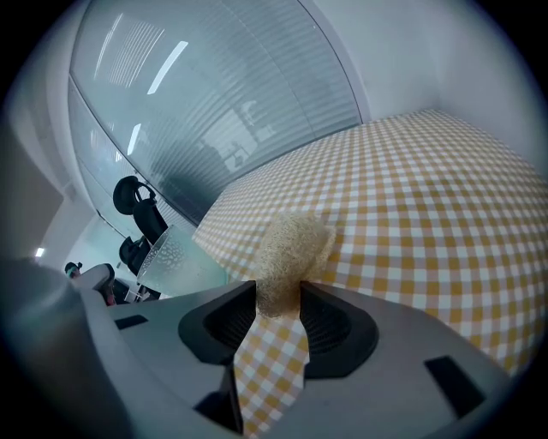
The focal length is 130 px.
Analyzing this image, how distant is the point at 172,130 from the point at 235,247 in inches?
22.77

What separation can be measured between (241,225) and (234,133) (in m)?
0.36

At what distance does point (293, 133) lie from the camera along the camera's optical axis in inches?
14.46

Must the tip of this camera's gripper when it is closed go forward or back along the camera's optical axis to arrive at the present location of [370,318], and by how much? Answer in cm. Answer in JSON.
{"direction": "back", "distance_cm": 6.2}

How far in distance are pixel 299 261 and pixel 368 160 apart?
19.3 centimetres

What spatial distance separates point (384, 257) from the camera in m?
0.09

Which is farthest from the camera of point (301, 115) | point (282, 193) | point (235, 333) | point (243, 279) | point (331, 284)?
point (301, 115)

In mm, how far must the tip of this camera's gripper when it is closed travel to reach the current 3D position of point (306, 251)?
43

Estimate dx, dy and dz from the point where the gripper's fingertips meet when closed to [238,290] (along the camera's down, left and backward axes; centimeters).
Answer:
(0.0, 2.0, 1.8)

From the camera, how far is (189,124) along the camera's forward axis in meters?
0.38

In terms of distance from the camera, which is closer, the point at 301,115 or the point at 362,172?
the point at 362,172

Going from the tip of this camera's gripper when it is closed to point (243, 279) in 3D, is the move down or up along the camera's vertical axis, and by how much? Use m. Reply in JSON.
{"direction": "down", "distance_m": 0.024}

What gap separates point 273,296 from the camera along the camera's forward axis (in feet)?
0.33

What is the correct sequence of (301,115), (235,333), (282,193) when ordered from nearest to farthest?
(235,333)
(282,193)
(301,115)

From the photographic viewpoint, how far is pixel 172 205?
29.70 inches

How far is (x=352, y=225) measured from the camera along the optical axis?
0.12 metres

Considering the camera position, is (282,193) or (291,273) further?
(282,193)

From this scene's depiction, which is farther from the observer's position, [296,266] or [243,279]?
[243,279]

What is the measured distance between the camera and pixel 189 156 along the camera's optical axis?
1.589ft

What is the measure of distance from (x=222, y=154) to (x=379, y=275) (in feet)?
1.86

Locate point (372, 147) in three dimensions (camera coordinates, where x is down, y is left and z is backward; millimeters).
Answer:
(-129, -178, -185)

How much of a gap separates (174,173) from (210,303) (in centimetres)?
76.2

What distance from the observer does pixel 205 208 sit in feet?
2.42

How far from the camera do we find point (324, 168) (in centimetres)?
22.0

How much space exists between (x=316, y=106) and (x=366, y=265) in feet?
1.35

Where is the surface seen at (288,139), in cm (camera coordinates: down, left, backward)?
(-26.1, -4.4, -38.5)

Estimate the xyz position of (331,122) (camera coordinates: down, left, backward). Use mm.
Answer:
(-287, -169, -314)
